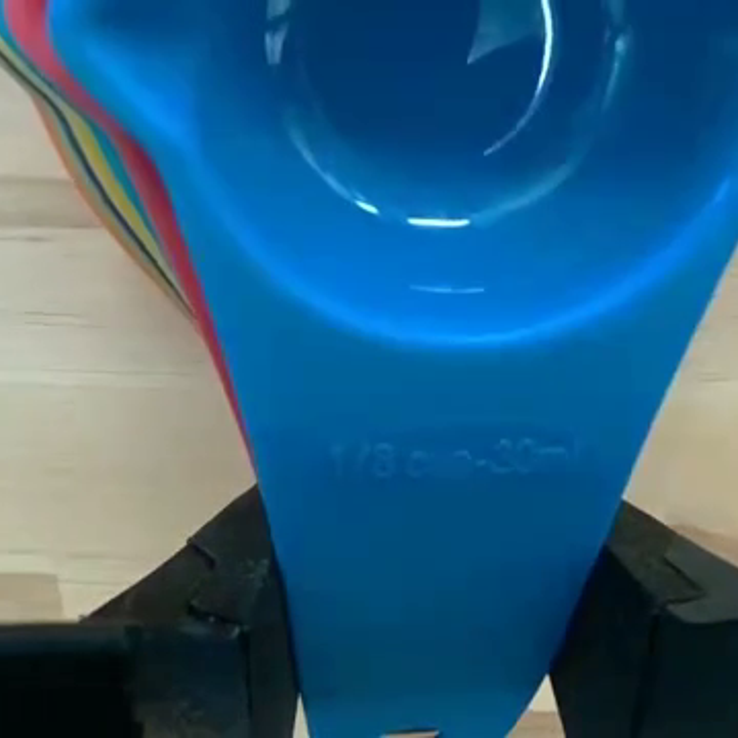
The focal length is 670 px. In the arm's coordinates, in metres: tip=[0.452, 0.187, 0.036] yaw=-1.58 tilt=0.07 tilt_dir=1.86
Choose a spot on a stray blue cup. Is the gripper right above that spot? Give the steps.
Stray blue cup: pixel (466, 171)
Where the gripper would land: (413, 484)
Offset right in the image ≈ 0.003 m
Offset up in the image ≈ 0.052 m
Image right, in the arm's axes = (cos(yaw), sin(yaw)) = (cos(-1.58), sin(-1.58)) = (-0.009, -1.000)
Image up, in the arm's axes = (-sin(yaw), cos(yaw)) = (1.000, -0.009)
Move = offset right × image right + offset up × image up = 0.003 × (-0.009, -1.000) + 0.052 × (1.000, -0.009) = (0.052, -0.003) m
Target = tip + move = (0.452, 0.187) + (0.052, -0.003) = (0.504, 0.184) m
Length of the move = √(0.052² + (-0.003)²) = 0.052 m
Lined up (within 0.02 m)? 0.052 ≥ 0.02, so no
